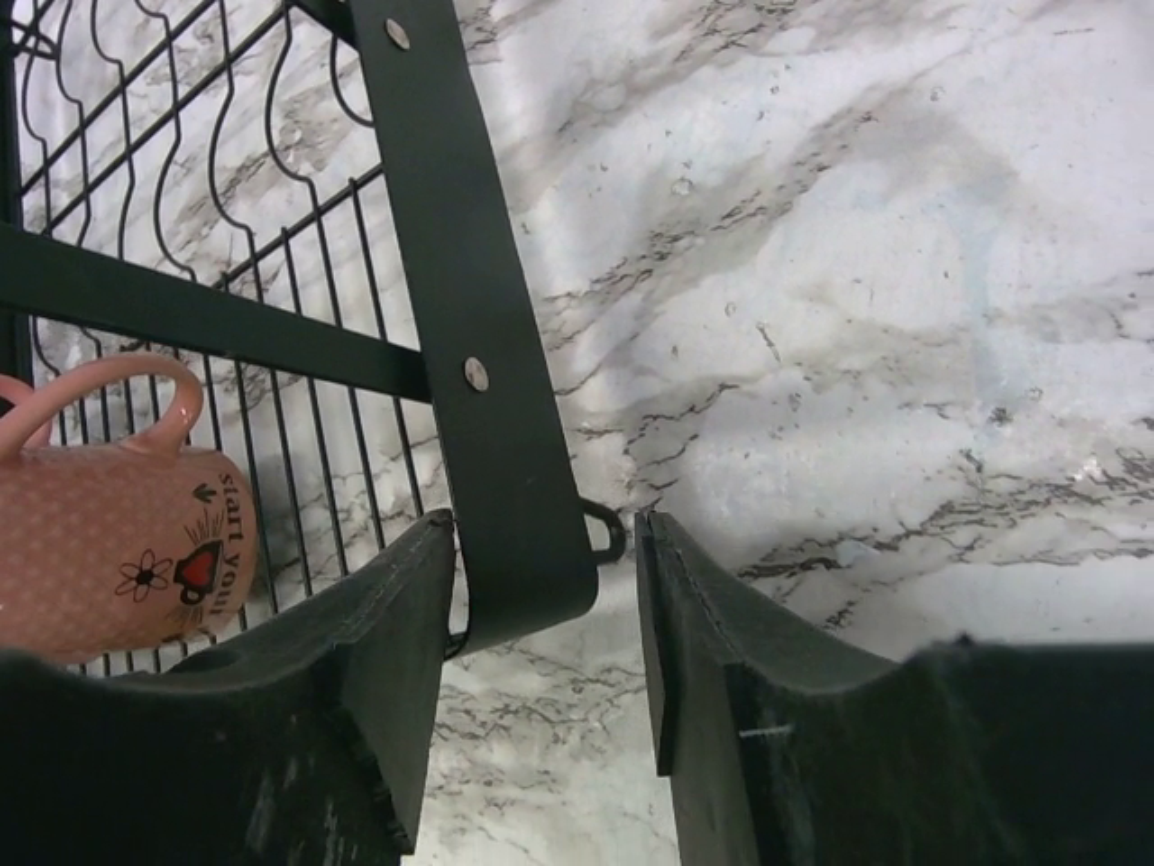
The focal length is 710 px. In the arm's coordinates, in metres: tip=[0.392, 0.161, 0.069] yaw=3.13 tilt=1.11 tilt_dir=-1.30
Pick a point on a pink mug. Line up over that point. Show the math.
Pink mug: at (127, 536)
Going straight down, the gripper lands at: (661, 535)
Gap right in the picture ≈ -0.138 m
Gap up in the picture ≈ 0.002 m
Picture right, in the arm's axes = (cos(yaw), sin(yaw)) = (cos(3.13), sin(3.13)) = (-1.000, 0.012)
Picture up, in the arm's axes = (-sin(yaw), cos(yaw)) = (-0.012, -1.000)
Move = gap right * picture right + gap up * picture up = -0.138 * (-1.000, 0.012) + 0.002 * (-0.012, -1.000) = (0.138, -0.004) m
Target = tip + move = (0.392, 0.161) + (0.138, -0.004) = (0.530, 0.157) m
Distance to move = sqrt(0.138^2 + (-0.004)^2) = 0.138 m
Lined up before the move (within 0.02 m)? 0.138 >= 0.02, so no
